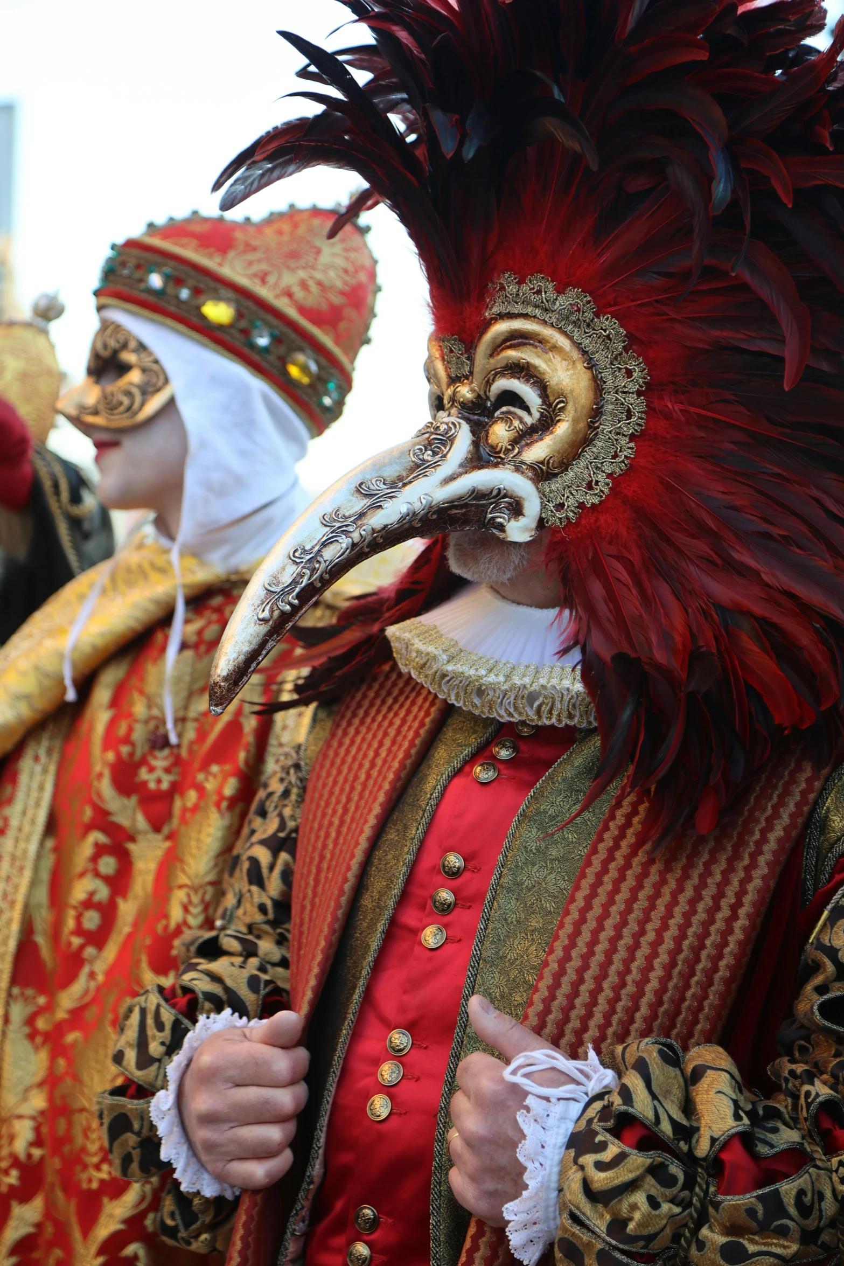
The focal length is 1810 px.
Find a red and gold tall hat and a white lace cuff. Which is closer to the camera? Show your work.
Red and gold tall hat: pixel (257, 297), depth ≈ 161.3 cm
White lace cuff: pixel (172, 1118), depth ≈ 112.7 cm
Depths: 112.7 < 161.3
Closer: white lace cuff
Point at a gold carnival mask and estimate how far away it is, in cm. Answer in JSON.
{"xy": [465, 456], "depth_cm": 109.6}
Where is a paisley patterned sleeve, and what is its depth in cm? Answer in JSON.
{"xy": [211, 989], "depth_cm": 116.3}
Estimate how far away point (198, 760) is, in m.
1.541
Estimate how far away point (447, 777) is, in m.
1.155
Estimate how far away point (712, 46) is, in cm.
103.3
